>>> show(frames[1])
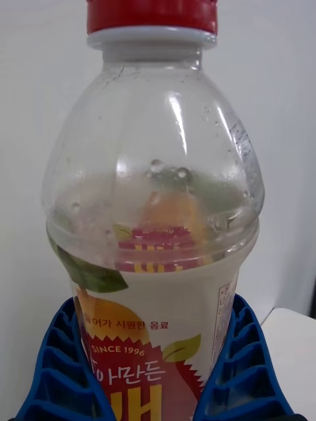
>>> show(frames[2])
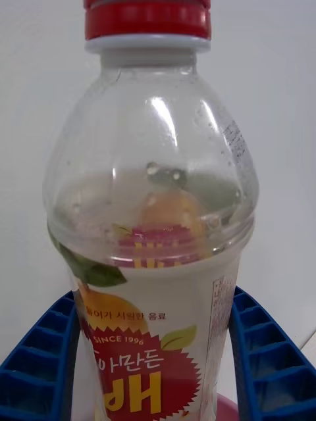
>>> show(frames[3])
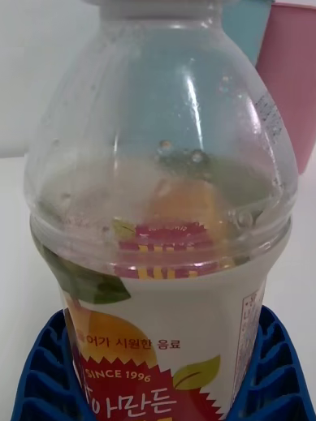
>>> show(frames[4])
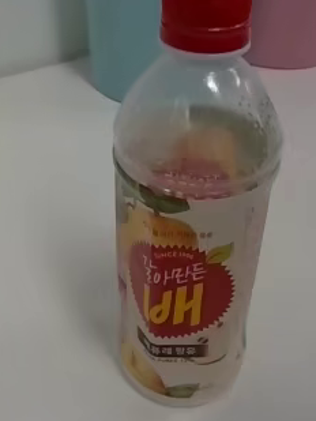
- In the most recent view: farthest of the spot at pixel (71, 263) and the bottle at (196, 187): The spot at pixel (71, 263)
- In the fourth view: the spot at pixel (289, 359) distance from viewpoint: 300 millimetres
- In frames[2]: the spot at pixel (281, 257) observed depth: 381 millimetres
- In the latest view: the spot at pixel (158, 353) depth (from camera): 258 millimetres
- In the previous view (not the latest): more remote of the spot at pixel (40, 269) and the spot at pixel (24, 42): The spot at pixel (24, 42)
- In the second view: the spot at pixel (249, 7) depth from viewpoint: 239 millimetres
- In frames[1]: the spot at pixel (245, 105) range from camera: 347 millimetres
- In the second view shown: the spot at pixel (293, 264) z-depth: 411 millimetres
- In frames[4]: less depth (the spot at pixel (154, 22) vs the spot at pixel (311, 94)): The spot at pixel (154, 22)
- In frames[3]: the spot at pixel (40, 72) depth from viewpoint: 410 millimetres
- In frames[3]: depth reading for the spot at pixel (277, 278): 282 millimetres
